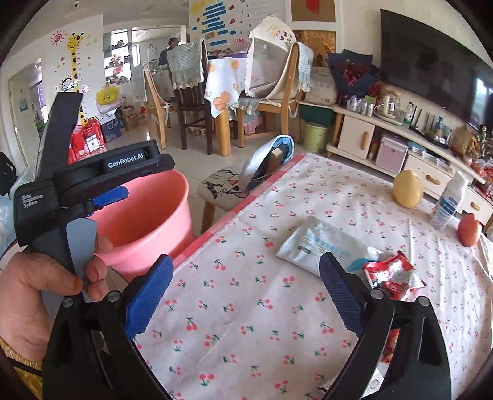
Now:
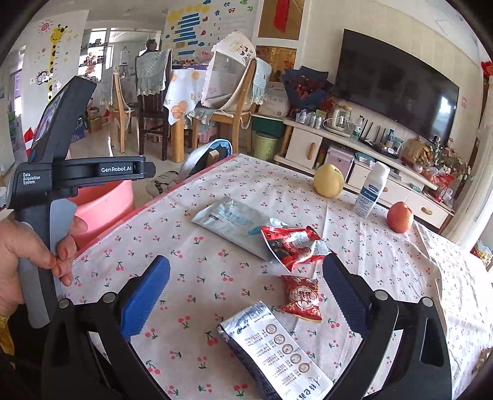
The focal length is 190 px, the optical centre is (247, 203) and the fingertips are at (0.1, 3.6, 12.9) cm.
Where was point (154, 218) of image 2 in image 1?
[226, 252]
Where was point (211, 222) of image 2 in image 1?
[303, 257]
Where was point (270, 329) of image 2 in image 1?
[373, 384]
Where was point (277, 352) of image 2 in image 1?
out of view
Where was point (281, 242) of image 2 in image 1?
[382, 280]
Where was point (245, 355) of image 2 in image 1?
out of view
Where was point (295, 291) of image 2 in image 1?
[396, 338]
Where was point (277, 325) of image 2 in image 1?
[379, 378]
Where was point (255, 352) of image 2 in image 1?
out of view
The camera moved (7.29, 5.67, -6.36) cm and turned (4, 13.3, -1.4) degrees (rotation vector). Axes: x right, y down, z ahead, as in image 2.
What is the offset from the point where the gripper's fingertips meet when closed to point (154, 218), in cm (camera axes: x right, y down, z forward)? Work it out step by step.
Same point in image 1: (226, 252)
Lens distortion: small
With the camera's turn undone = (226, 252) rotated by (-4, -13.3, 1.4) degrees = (177, 269)
Shift in y = 269 − 218 = 51 px
Pixels from centre = 269 − 203 = 66 px
Depth = (focal length × move down − pixels from centre × move ahead) / shift = (190 × 5.67 − 66 × (-6.36)) / 51 = (1077.3 − (-419.76)) / 51 = 1497.06 / 51 = 29.4 cm
Right of the camera ≈ -15.9 cm
Down from the camera ≈ 2.4 cm
From the fingertips = (right, down, depth) − fingertips = (-15.9, 2.4, 29.4) − (0.1, 3.6, 12.9) = (-16.0, -1.2, 16.5) cm
Between the fingers? no
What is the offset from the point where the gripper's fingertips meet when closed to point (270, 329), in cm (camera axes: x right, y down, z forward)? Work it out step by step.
Same point in image 1: (373, 384)
Lens distortion: too large to triangulate
Depth ≈ 16.0 cm
Right of the camera ≈ 2.3 cm
Down from the camera ≈ 12.6 cm
From the fingertips = (right, down, depth) − fingertips = (2.3, 12.6, 16.0) − (0.1, 3.6, 12.9) = (2.2, 9.0, 3.1) cm
Between the fingers? no
